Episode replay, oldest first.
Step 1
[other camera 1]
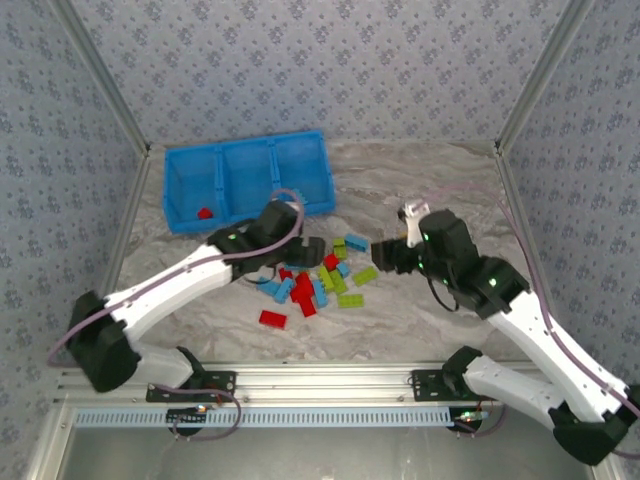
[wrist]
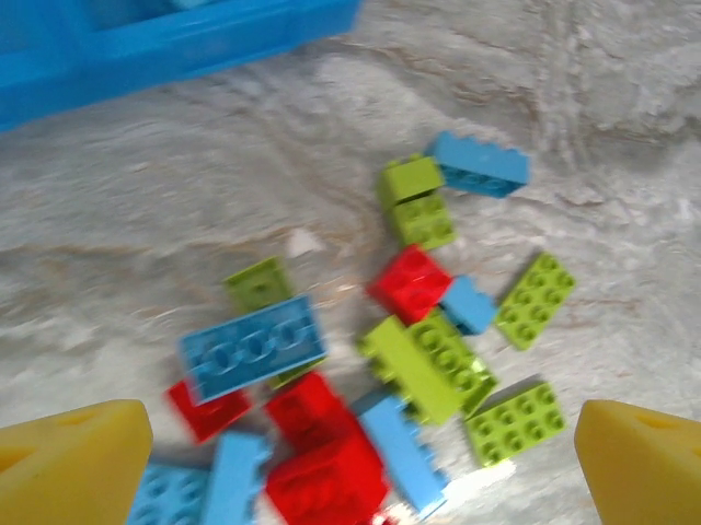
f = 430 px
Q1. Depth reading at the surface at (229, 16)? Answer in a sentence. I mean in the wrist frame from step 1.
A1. Along the camera's viewing axis, the surface at (229, 16) is 8.5 inches out.

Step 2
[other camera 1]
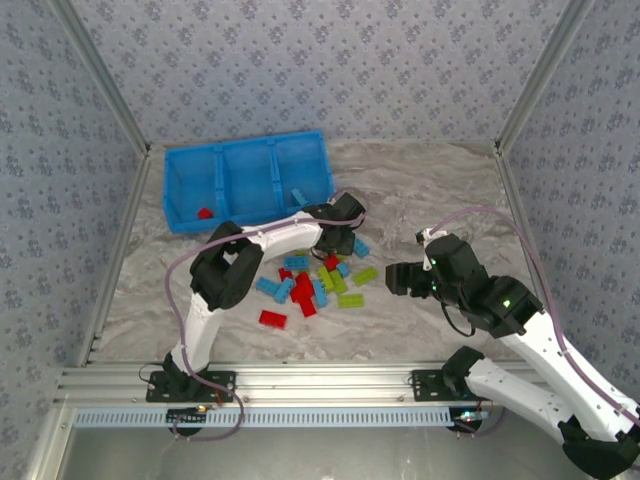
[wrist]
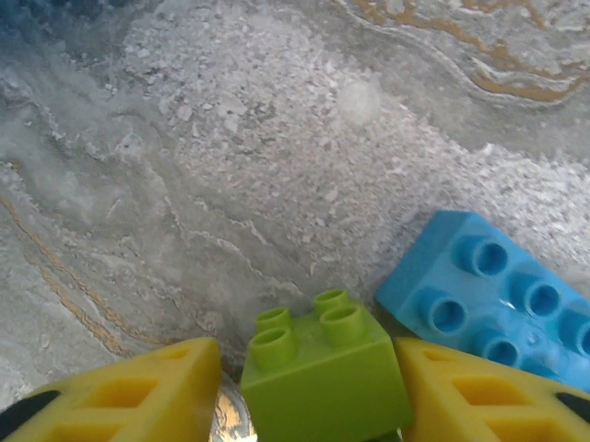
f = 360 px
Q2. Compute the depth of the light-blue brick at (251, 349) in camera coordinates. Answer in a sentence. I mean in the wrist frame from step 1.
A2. From the look of it, the light-blue brick at (251, 349) is 8.0 inches from the camera.

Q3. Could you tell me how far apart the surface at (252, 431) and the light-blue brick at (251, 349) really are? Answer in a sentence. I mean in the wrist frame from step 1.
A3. Taking depth into account, the surface at (252, 431) and the light-blue brick at (251, 349) are 2.4 inches apart.

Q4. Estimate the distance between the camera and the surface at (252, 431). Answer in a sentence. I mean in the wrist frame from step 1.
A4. The camera is separated from the surface at (252, 431) by 9.2 inches.

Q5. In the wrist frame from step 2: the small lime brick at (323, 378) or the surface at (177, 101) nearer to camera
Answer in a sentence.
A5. Checking the small lime brick at (323, 378) against the surface at (177, 101), the one with less depth is the small lime brick at (323, 378).

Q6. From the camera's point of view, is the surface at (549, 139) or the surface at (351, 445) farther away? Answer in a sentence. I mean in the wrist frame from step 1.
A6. Between the surface at (351, 445) and the surface at (549, 139), the one lying at greater depth is the surface at (549, 139).

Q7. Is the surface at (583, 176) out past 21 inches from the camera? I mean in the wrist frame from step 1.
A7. no

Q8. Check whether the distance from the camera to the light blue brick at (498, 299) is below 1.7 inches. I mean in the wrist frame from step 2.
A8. no

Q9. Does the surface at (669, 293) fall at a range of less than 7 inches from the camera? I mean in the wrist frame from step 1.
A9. no

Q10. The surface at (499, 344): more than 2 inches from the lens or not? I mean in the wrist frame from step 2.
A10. yes

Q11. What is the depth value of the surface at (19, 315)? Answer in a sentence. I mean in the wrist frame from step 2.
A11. Measured from the camera, the surface at (19, 315) is 3.8 inches away.

